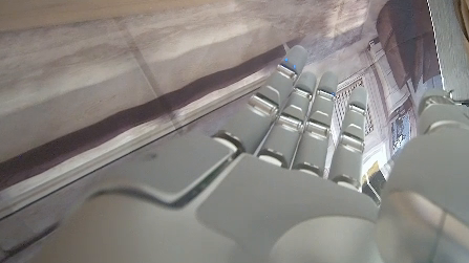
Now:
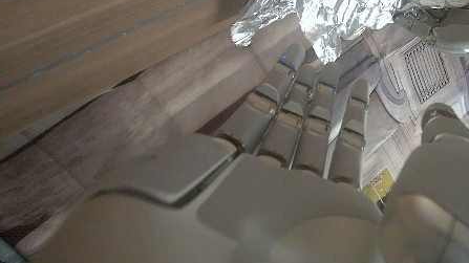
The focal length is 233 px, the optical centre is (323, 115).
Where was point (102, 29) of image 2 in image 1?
out of view
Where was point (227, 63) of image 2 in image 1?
[92, 65]
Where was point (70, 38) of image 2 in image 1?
out of view
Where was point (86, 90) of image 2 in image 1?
out of view
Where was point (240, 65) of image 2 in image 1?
[116, 72]
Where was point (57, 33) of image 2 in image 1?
out of view
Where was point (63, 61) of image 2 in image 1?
out of view
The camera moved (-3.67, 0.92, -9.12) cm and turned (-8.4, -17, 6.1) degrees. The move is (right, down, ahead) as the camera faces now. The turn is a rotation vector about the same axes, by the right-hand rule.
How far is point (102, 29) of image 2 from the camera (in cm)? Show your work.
Same point in image 1: out of view, so can't triangulate
Estimated depth ~ 26.6 cm
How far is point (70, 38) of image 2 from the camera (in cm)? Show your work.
Same point in image 1: out of view, so can't triangulate
Estimated depth ~ 24.7 cm
